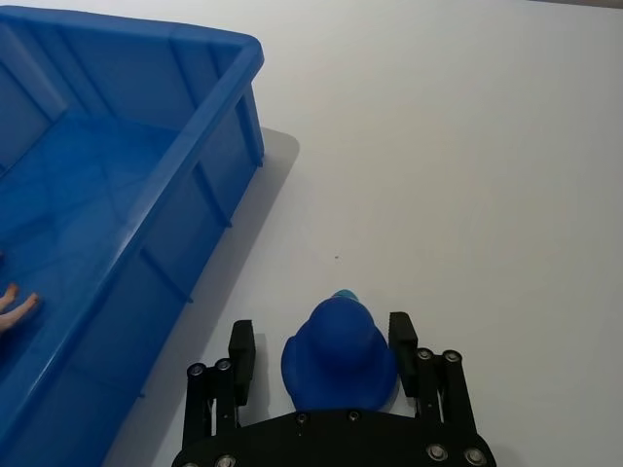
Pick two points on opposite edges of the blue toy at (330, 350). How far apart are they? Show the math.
Physical span ≈ 4.6 cm
Opposite edges: (283, 350), (391, 350)
Apparent span = 391 − 283 = 108 px
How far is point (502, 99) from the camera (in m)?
0.263
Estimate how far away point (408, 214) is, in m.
0.218
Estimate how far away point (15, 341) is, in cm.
18.8
